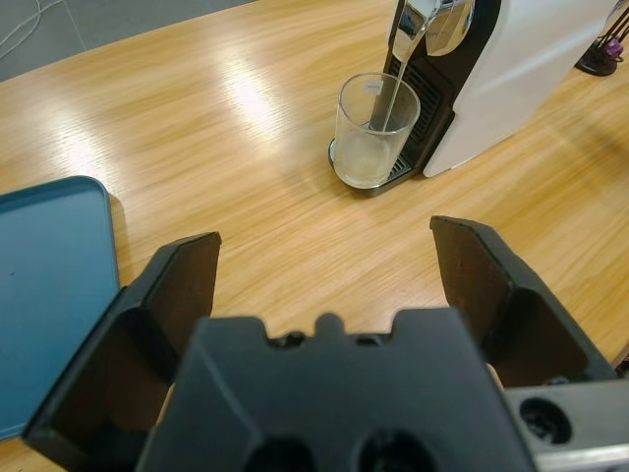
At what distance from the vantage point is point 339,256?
1.015ft

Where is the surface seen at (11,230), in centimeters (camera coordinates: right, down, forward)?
(-31.6, -2.5, 28.9)

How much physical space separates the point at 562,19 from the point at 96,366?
0.350 metres

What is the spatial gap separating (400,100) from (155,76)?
13.32 inches

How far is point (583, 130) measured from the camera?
16.36 inches

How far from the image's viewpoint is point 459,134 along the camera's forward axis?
0.294 meters

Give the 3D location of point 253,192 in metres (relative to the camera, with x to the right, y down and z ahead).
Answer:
(-0.078, -0.071, 0.333)

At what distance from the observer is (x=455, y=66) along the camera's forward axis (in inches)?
8.96

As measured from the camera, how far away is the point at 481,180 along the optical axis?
364 millimetres

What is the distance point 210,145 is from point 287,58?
190 millimetres

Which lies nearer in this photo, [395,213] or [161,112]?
[395,213]

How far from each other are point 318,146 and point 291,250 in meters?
0.147

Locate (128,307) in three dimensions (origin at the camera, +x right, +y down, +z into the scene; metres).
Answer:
(-0.047, 0.013, 0.072)

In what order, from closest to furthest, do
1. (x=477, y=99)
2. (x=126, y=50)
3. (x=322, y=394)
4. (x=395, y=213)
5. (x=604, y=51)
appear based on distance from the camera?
(x=322, y=394)
(x=477, y=99)
(x=395, y=213)
(x=126, y=50)
(x=604, y=51)

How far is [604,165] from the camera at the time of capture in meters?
0.393

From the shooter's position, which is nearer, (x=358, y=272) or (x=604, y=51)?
(x=358, y=272)

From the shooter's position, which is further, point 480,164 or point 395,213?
point 480,164

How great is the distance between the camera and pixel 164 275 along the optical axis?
3.26 inches

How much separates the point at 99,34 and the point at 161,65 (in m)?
1.715

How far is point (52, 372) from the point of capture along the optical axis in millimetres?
244

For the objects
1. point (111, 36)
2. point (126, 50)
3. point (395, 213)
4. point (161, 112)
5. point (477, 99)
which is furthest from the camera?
point (111, 36)

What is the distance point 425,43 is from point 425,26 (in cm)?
2.5

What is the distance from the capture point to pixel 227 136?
362mm
